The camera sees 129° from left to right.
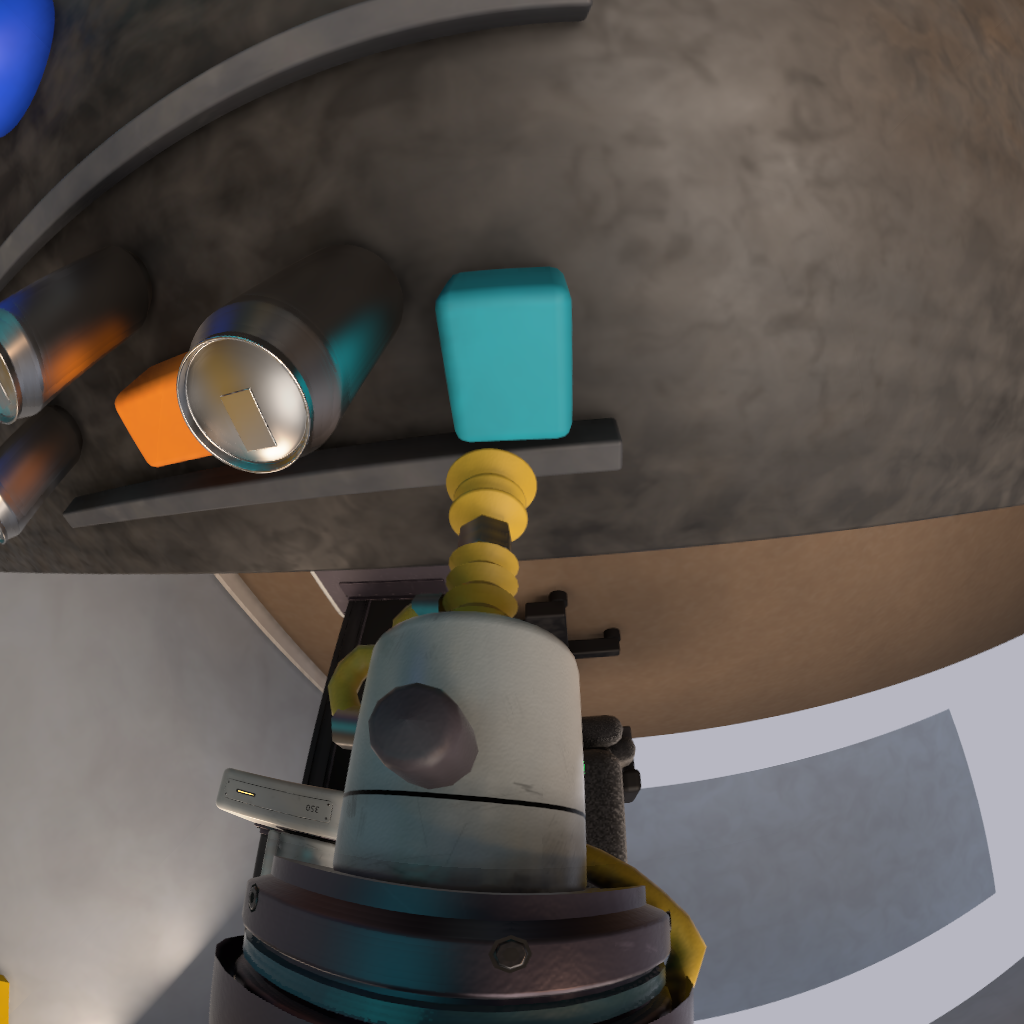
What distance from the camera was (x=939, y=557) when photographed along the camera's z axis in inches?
58.37

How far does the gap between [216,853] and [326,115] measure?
2.093 meters

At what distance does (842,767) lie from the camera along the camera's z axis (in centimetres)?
364.2

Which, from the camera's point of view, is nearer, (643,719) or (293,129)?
(293,129)

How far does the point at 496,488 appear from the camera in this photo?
0.369 ft

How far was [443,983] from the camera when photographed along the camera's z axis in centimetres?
2.5

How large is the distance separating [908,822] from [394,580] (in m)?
6.093

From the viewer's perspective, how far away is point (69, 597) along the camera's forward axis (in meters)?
0.840

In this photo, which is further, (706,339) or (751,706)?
(751,706)

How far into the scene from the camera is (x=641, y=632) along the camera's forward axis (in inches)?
71.35

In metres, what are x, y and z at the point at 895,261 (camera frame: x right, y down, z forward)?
(0.232, -0.151, 0.175)

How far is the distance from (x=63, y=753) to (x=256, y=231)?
4.809 ft

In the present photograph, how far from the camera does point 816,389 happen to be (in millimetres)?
243

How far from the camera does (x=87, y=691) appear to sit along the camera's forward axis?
0.838 meters

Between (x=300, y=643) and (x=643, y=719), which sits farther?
(x=643, y=719)

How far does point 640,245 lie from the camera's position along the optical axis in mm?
197

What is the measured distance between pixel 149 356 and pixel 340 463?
16.9 centimetres

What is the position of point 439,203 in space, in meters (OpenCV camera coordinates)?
(-0.036, -0.151, 0.185)

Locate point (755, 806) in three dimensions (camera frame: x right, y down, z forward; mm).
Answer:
(2594, 3137, 3643)

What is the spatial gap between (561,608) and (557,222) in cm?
145.6

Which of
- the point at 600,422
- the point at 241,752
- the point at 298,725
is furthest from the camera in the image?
the point at 298,725

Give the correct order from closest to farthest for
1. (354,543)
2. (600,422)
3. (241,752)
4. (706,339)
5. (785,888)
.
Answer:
1. (706,339)
2. (600,422)
3. (354,543)
4. (241,752)
5. (785,888)

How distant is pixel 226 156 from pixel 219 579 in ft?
5.855
